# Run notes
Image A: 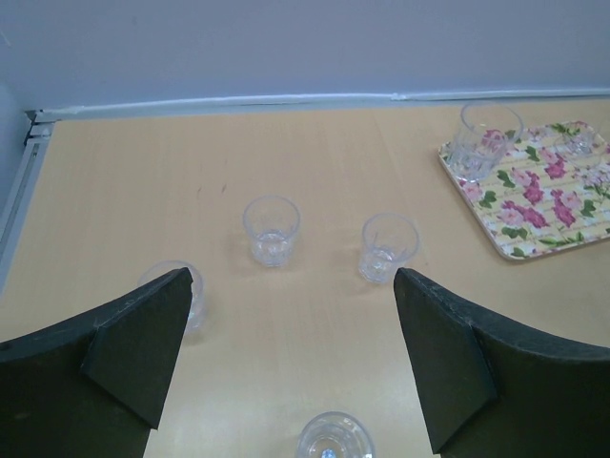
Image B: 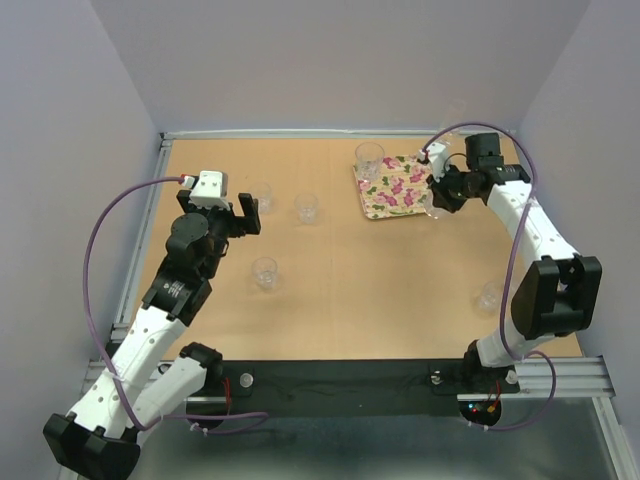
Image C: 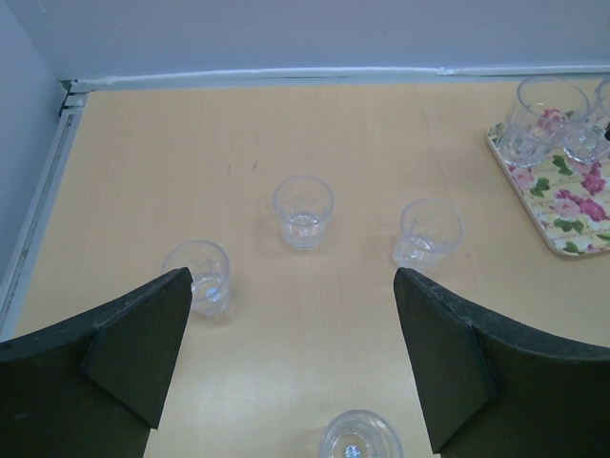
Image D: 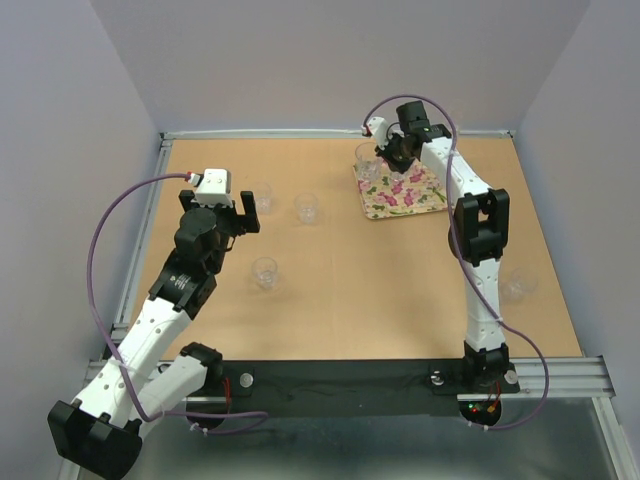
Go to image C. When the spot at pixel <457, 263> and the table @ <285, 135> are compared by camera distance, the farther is the table @ <285, 135>.
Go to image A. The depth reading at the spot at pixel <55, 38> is 51.1cm.
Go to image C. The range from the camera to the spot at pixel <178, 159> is 50.1cm.
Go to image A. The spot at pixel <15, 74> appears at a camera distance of 54.6cm.
